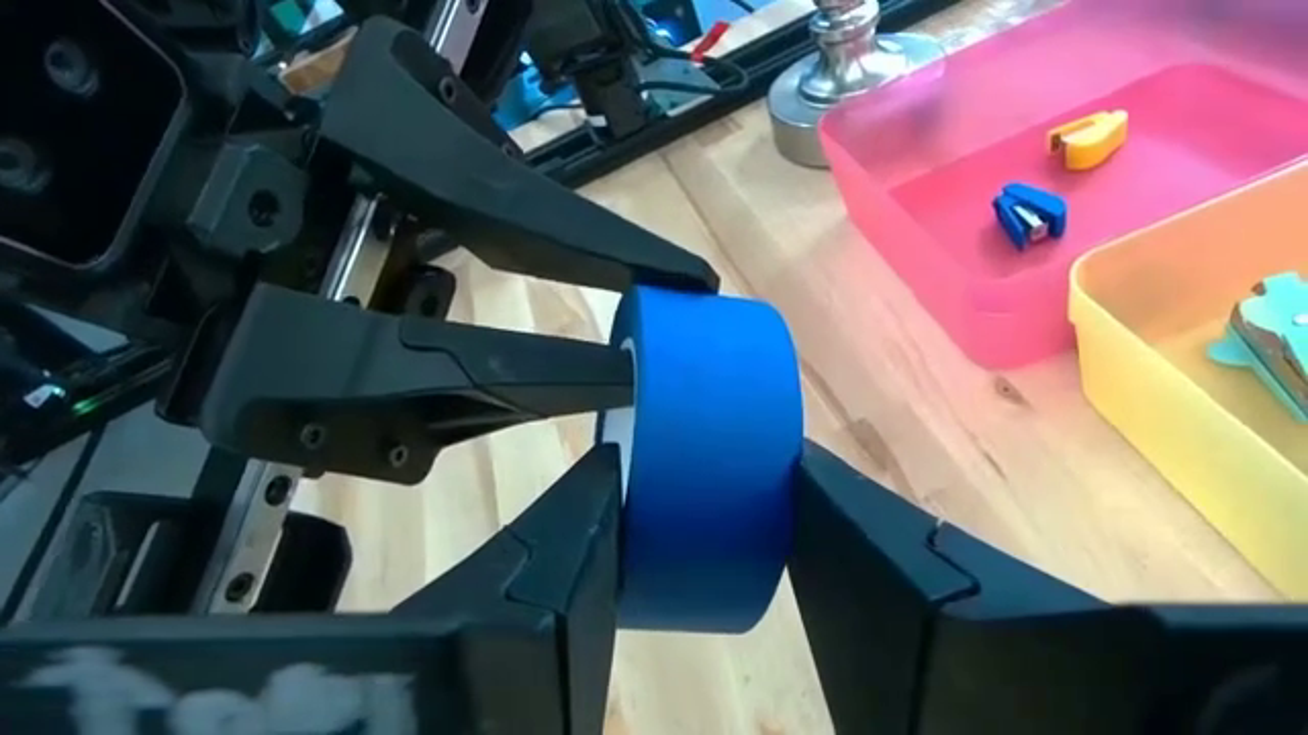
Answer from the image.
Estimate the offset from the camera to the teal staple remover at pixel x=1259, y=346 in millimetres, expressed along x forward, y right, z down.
(254, 236, -8)
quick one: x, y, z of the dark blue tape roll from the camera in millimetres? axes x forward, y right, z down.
(98, 9, 9)
